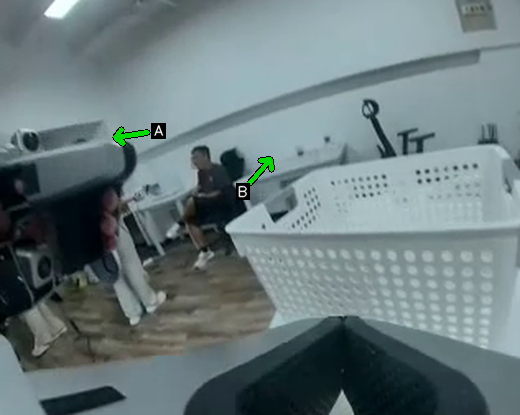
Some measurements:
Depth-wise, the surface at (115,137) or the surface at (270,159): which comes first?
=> surface at (270,159)
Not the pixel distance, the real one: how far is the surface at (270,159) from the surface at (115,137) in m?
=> 2.43
